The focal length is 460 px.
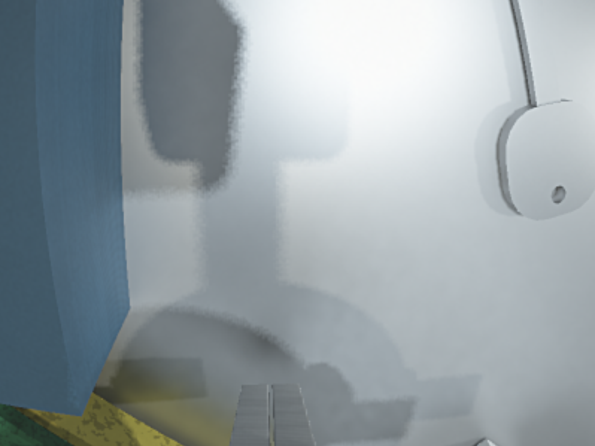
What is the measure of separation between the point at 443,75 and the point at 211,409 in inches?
3.66

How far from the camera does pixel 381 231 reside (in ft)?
0.302

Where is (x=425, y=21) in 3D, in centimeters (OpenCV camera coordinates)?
(2.4, -3.8, 7.8)

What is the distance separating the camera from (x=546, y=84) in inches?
3.15

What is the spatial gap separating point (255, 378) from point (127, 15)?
83 millimetres

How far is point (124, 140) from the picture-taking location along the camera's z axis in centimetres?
8.2

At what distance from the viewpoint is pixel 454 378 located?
0.108 metres

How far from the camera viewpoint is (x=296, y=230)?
9.1cm

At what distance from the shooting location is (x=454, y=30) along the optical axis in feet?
0.257

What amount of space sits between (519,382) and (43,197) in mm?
120

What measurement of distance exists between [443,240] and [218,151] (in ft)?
0.163

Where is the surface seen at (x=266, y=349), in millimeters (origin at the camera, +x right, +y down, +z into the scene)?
(-7, 29, 100)

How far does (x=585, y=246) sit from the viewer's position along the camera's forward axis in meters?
0.097

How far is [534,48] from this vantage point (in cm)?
7.7

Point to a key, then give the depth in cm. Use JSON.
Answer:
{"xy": [548, 124], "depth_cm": 8.2}
